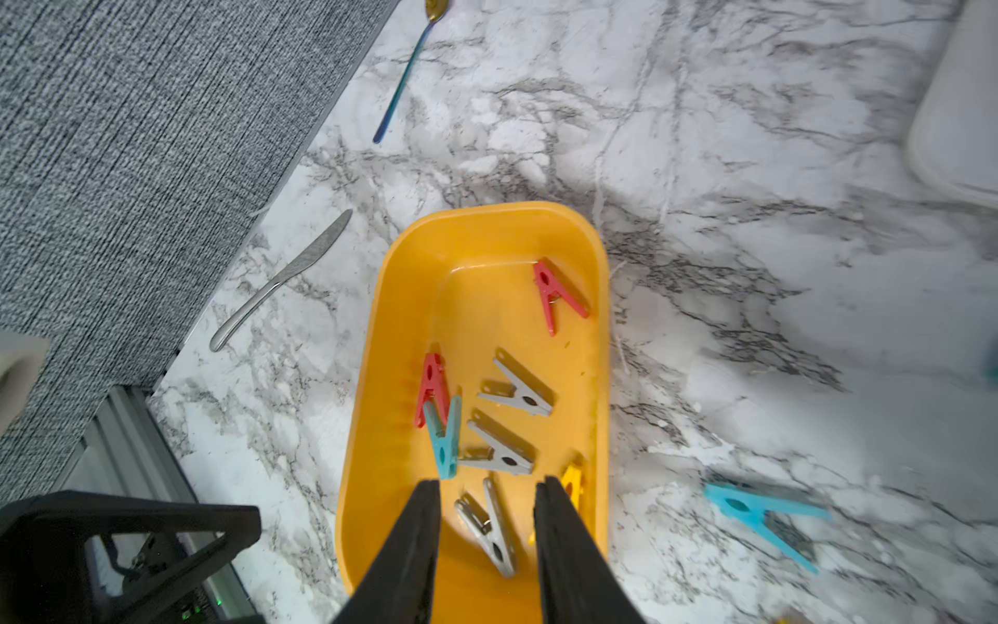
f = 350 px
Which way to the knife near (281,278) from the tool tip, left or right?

With the gripper as reference, the knife near (281,278) sits to the left.

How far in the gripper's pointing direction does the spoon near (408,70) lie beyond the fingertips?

The forward distance from the fingertips along the tool axis to the spoon near (408,70) is 41.9 centimetres.

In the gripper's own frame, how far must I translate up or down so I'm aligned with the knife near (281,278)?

In gripper coordinates, the vertical correction needed to align with the knife near (281,278) is 6.6 centimetres down.

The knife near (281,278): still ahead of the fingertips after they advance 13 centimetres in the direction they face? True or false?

True

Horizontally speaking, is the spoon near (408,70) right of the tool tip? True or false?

False

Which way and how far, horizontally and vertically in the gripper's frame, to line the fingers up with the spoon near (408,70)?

In the gripper frame, pointing the fingers straight at the spoon near (408,70) calls for a shift of 9.5 centimetres left and 13.2 centimetres up.

